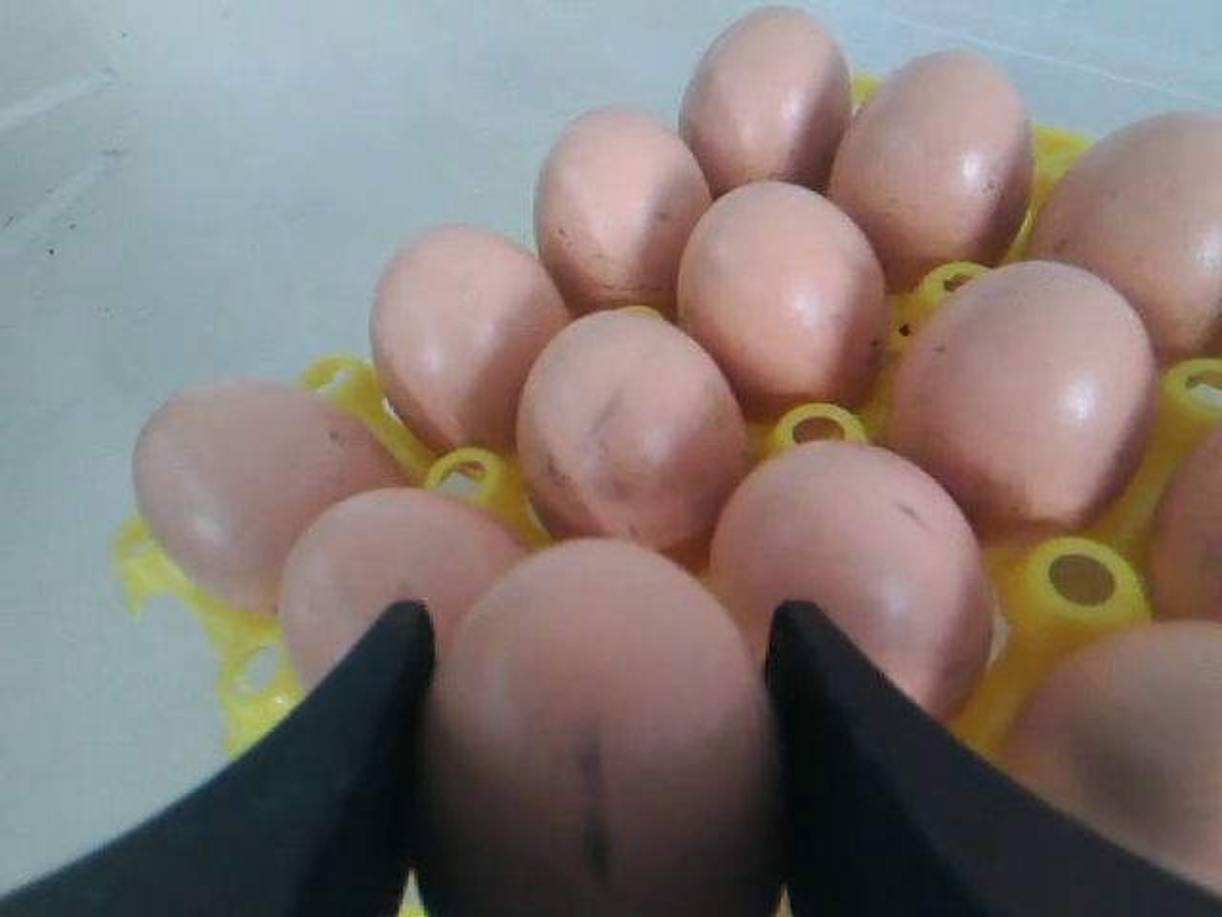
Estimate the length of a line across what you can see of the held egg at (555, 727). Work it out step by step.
Actual size ≈ 3.5 cm
Opposite edges: (424, 727), (772, 727)
Apparent size = 772 - 424 = 348 px
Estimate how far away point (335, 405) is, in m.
0.180
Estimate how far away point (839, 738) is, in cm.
9.2
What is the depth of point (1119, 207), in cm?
17.6
